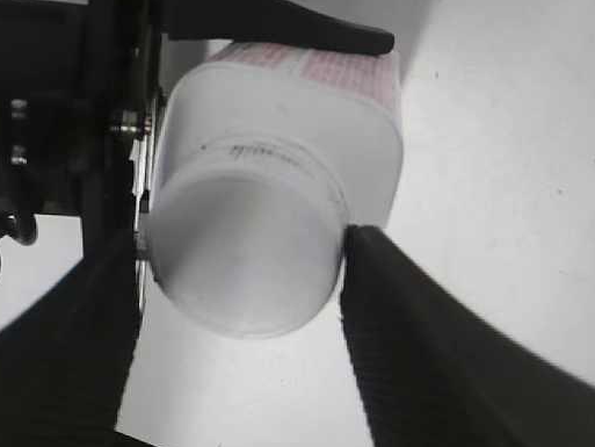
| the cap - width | 0.037 metres |
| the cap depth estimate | 0.109 metres |
